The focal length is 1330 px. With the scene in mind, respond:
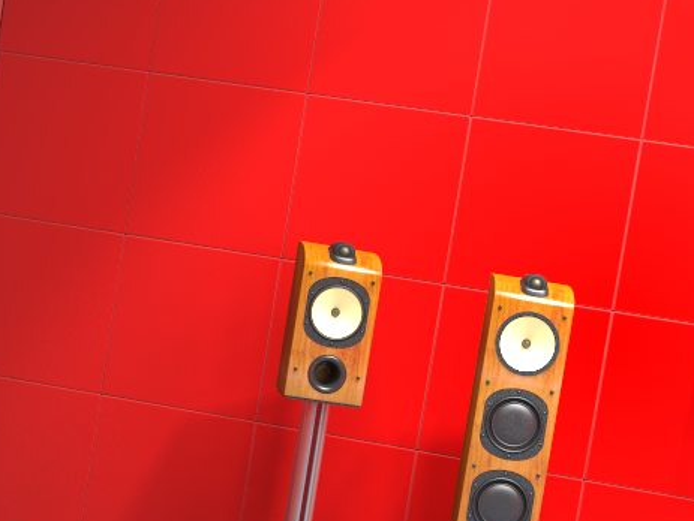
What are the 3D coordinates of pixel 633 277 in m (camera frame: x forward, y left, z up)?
(3.82, -0.83, -0.05)

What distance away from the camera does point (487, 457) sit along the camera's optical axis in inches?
131

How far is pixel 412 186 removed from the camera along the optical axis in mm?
3964

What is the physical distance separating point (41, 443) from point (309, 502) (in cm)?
110

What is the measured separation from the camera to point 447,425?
3.90 meters

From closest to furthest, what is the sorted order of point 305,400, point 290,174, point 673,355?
point 305,400
point 673,355
point 290,174

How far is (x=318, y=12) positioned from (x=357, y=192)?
0.55 meters

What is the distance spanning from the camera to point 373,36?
4015 mm

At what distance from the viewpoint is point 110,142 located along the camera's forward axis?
4156mm

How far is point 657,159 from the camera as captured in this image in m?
3.83

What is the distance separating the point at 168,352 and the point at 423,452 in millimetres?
842

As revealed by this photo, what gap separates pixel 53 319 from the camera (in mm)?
4164

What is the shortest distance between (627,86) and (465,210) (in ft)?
1.92

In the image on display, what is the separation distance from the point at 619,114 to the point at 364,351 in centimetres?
107

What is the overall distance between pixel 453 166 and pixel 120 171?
3.37ft

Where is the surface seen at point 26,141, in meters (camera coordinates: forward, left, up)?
(4.21, 0.99, 0.36)

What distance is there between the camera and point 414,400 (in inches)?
155

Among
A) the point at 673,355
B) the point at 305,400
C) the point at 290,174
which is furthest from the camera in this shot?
the point at 290,174

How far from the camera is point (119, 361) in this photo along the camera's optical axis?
4113 mm

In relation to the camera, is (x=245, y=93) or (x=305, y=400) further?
(x=245, y=93)

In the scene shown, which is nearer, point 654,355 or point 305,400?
point 305,400

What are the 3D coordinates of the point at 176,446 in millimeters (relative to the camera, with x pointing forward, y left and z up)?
(4064, 523, -572)

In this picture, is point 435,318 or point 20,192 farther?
point 20,192
